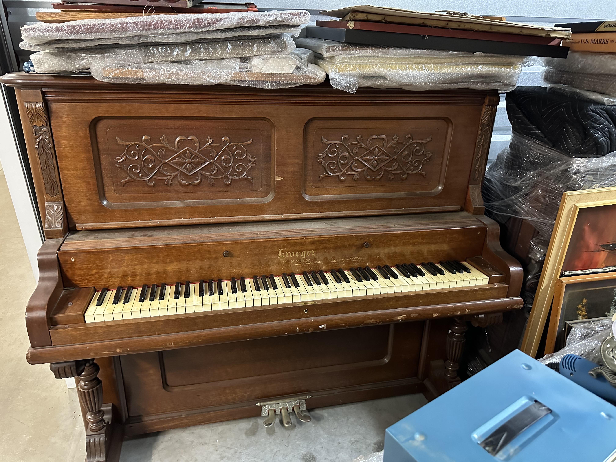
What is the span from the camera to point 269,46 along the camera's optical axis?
5.19ft

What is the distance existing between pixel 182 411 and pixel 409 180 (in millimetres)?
1567

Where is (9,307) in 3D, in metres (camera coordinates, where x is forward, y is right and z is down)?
(3.24, -2.24, 0.58)

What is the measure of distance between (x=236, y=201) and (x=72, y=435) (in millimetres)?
1476

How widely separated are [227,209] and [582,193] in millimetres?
1482

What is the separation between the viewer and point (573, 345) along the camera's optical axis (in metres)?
1.82

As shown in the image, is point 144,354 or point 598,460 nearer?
point 598,460

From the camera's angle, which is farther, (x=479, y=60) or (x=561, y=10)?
(x=561, y=10)

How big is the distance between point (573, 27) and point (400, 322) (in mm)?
1567

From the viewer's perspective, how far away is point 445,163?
193cm

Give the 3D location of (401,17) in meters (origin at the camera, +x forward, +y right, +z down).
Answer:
(1.52, 0.33, -0.76)

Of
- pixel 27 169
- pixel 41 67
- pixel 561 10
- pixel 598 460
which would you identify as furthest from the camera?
pixel 561 10

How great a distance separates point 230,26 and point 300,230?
2.55 ft

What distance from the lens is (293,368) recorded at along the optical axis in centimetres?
219

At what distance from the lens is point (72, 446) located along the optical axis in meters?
2.07

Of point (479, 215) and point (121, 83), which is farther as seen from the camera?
point (479, 215)

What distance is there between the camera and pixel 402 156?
6.13 ft

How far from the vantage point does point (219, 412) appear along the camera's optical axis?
218 centimetres

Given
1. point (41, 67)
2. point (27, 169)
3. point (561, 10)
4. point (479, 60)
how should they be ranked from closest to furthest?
point (41, 67) < point (479, 60) < point (27, 169) < point (561, 10)

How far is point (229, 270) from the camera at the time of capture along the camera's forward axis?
5.57ft

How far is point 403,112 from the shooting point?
1.79 m

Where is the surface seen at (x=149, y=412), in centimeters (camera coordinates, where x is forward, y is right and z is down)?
(210, -77, 88)

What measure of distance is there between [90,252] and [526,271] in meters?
1.86
